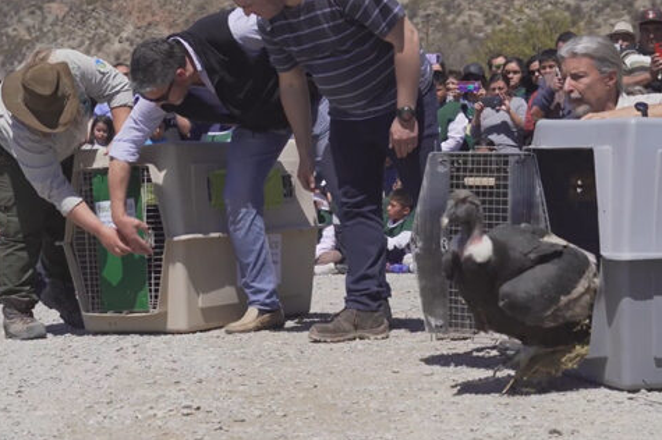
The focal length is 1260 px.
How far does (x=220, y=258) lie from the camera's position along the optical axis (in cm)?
716

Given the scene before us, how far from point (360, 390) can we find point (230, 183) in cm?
201

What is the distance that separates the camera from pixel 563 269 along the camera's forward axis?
4.87 meters

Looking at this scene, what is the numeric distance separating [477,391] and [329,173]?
217cm

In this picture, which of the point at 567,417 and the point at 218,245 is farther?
the point at 218,245

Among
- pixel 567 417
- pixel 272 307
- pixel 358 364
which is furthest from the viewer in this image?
pixel 272 307

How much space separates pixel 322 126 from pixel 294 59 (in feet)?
2.99

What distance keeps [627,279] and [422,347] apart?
154cm

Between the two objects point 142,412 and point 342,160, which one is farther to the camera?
point 342,160

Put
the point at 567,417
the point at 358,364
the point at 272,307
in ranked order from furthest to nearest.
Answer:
the point at 272,307, the point at 358,364, the point at 567,417

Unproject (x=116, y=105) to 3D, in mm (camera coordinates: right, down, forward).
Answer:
(-1225, -657, 7171)

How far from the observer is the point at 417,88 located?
6.13m

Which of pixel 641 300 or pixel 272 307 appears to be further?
pixel 272 307

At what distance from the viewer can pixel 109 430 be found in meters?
4.80

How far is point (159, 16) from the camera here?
5377cm

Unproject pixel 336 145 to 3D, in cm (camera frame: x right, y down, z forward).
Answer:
(3, -39, 656)

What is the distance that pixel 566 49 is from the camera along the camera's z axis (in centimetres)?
554

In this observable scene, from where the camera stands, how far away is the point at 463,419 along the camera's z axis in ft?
15.5

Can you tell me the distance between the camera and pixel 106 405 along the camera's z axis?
519cm

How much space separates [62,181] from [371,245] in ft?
5.80

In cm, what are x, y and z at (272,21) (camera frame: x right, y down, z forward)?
(-29, -98, 621)

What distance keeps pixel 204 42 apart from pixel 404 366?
2.10m

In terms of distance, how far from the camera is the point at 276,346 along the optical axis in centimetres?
640
